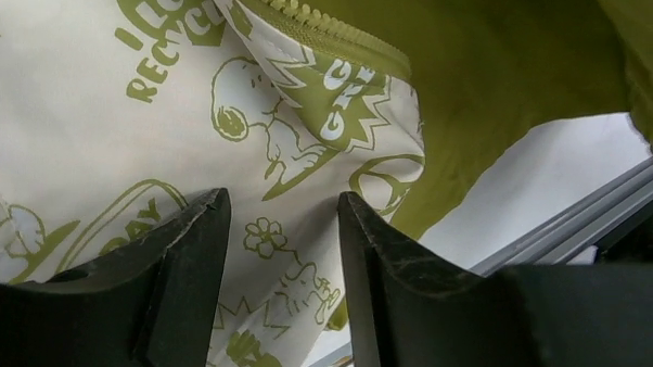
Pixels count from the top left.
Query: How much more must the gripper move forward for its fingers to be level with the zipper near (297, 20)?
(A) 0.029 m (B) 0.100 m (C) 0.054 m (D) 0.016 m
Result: D
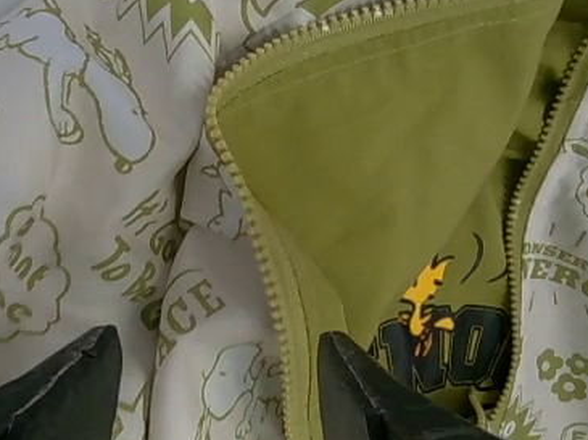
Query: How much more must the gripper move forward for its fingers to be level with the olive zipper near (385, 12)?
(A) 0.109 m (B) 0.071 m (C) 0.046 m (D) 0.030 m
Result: A
